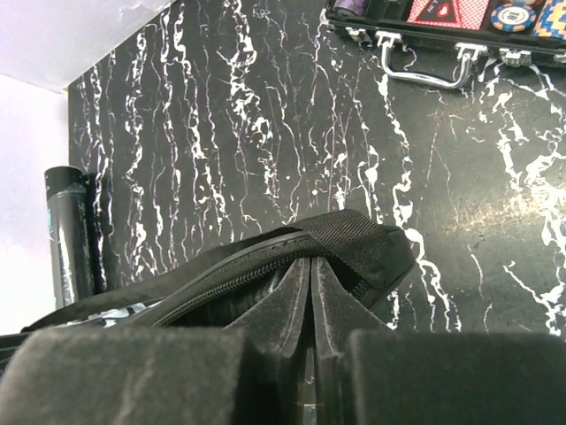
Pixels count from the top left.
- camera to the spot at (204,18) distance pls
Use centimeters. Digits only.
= 66.9
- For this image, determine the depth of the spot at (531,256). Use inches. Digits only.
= 13.4
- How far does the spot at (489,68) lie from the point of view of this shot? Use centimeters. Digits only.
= 38.3
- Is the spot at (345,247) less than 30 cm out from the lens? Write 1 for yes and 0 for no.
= 1
